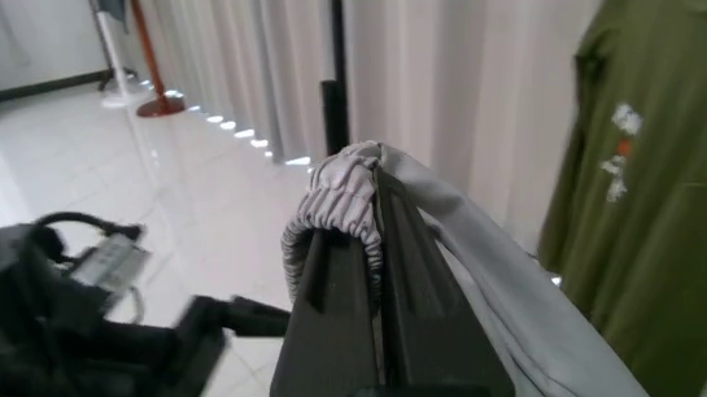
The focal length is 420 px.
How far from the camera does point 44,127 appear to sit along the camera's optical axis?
306.8cm

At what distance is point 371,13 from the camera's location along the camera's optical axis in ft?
4.804

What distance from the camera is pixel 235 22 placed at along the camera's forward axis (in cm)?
210.0

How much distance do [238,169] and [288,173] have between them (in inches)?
11.73

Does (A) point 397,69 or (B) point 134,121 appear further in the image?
(B) point 134,121

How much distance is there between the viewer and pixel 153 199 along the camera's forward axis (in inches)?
76.51

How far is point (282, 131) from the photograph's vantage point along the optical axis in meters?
2.082

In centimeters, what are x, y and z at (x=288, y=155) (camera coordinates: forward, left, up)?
(215.2, 33.7, 22.5)

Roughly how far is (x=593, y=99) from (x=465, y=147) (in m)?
0.852

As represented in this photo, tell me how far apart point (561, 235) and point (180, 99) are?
322.1 centimetres

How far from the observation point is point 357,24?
1488 millimetres

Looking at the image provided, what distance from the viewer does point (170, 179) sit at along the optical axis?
2.114 m

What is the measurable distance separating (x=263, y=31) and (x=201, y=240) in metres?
0.975

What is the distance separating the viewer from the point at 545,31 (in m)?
1.076

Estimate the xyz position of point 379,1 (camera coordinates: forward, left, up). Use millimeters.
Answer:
(1437, -88, 676)

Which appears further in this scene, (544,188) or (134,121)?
(134,121)

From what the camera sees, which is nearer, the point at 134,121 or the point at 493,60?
the point at 493,60

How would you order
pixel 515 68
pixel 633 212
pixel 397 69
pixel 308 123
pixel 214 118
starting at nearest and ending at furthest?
pixel 633 212
pixel 515 68
pixel 397 69
pixel 308 123
pixel 214 118

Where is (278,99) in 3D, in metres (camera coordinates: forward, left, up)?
(1.999, 0.364, 0.478)

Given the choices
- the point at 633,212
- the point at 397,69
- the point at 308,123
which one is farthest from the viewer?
the point at 308,123

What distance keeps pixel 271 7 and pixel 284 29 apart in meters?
0.106

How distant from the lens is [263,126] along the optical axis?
2.306 metres

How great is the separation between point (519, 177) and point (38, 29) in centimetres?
469.0
